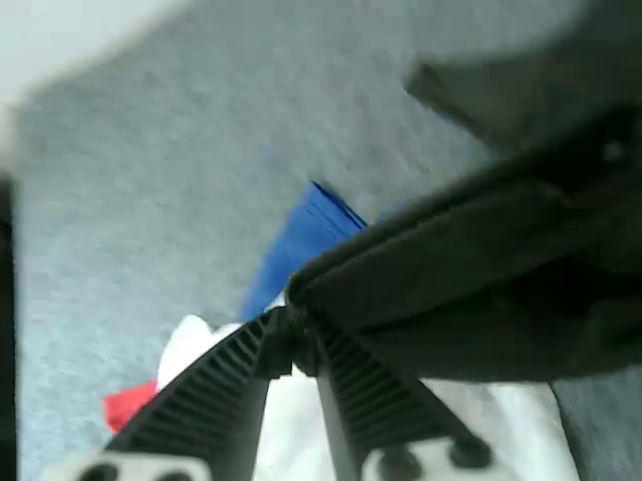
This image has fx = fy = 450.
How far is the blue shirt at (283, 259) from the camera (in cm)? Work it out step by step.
True size: about 10.3 cm
Edge pixels: (245, 298), (343, 200)
Apparent size = sqrt((343 - 245)^2 + (298 - 200)^2) = 139 px
Distance from the camera = focal length * true size / apparent size = 450 * 10.3 / 139 = 33.3 cm
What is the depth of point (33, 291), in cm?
44.4
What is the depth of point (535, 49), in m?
0.273
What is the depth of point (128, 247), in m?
0.397
